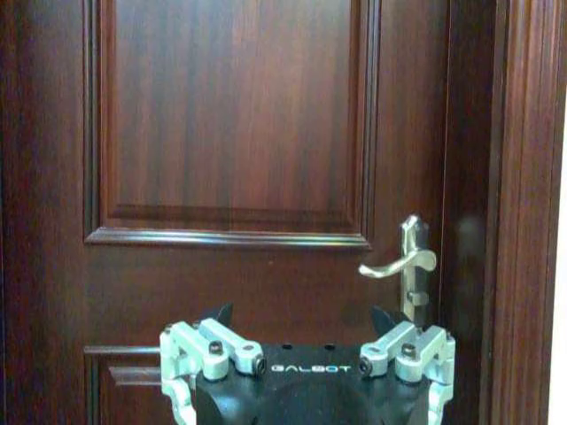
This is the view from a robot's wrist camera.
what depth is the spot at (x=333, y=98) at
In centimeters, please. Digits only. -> 45
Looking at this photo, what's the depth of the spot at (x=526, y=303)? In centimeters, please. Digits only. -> 36
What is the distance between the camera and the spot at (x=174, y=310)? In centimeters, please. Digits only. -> 45
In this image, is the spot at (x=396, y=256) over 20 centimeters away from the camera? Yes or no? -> Yes
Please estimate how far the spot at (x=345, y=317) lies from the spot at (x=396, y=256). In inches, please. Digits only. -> 4
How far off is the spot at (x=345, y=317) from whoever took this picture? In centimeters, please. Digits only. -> 46
